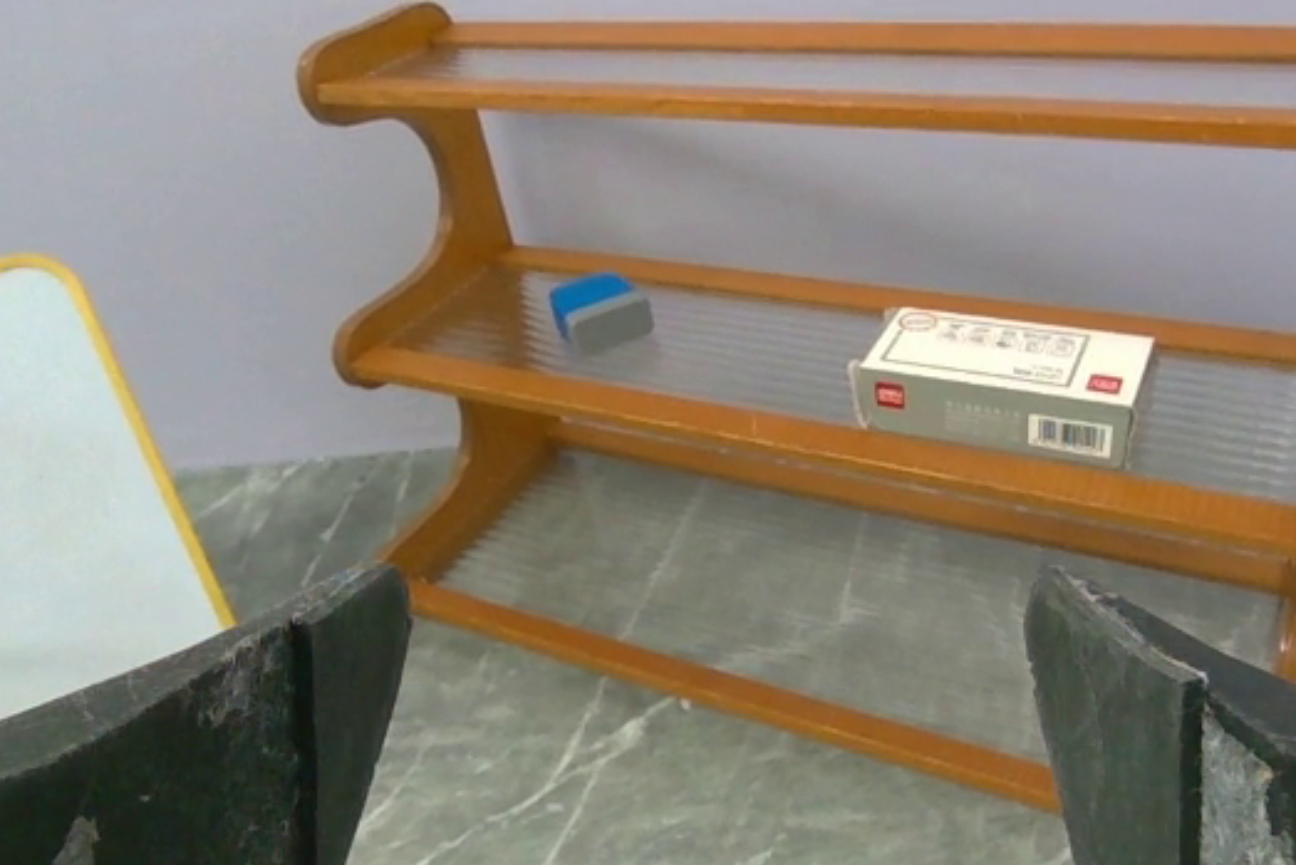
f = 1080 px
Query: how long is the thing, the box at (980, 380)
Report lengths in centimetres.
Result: roughly 11.5 centimeters
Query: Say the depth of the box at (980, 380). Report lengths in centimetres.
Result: roughly 43.2 centimeters
